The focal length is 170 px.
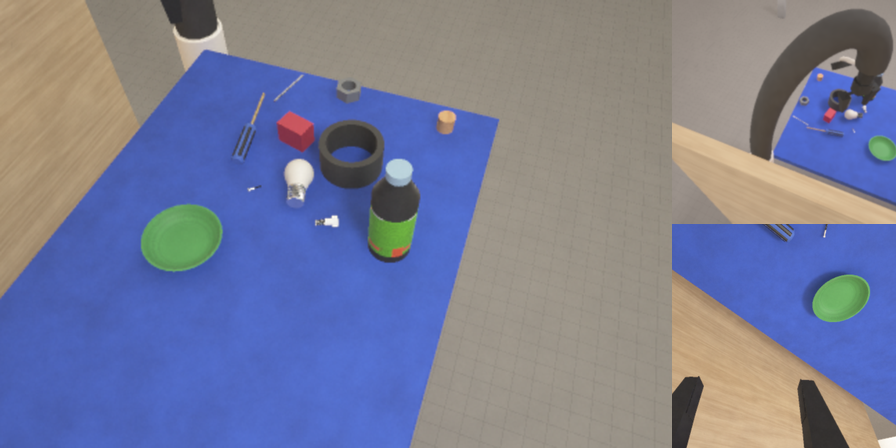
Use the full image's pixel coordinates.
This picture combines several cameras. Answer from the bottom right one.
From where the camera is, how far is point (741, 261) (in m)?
0.305

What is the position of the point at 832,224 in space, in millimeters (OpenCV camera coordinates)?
(73, -173, 280)

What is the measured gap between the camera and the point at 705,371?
0.537m

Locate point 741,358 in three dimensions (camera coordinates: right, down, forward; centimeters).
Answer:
(-17.4, 9.3, 69.9)

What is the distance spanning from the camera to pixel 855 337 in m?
0.466

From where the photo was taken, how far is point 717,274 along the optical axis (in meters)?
0.318

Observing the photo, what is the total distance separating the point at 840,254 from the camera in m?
0.314

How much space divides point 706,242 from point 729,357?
448mm

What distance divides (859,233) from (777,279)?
0.492 ft

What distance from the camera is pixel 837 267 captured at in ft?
1.081

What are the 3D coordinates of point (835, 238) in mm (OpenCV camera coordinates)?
(83, -159, 295)

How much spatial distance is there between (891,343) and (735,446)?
52.0cm

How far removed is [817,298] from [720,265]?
0.196 m

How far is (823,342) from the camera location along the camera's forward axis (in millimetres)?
472

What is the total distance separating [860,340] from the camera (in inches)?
18.76

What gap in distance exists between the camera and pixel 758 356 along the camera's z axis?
78.8cm
